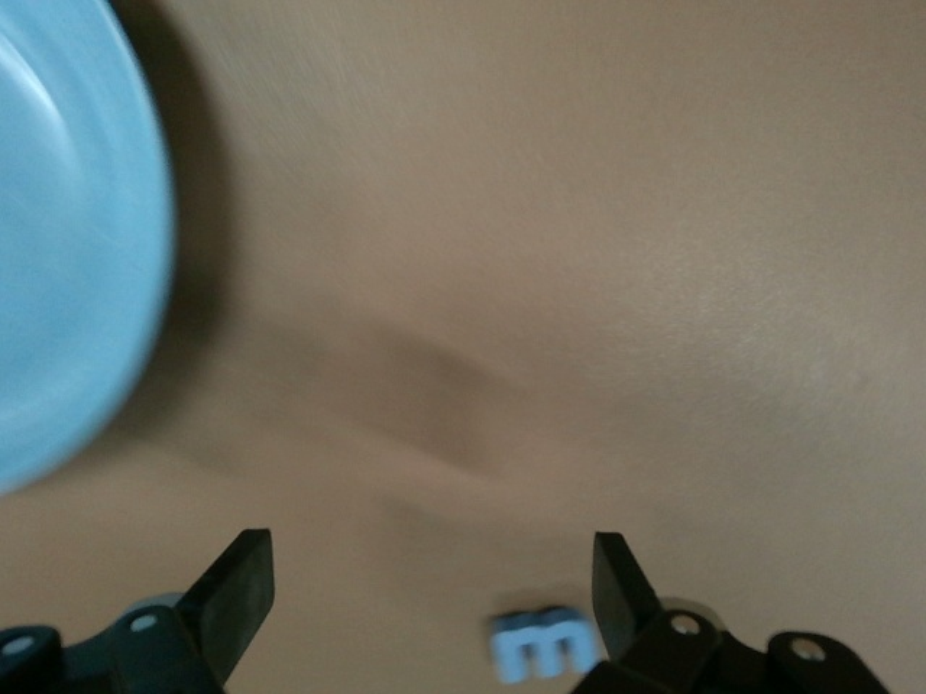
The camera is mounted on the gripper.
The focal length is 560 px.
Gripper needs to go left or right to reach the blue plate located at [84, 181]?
The blue plate located at [84, 181]? left.

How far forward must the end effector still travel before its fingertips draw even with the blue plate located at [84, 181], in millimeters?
Something like 9 mm.

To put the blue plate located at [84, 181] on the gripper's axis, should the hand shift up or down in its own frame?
Go up.

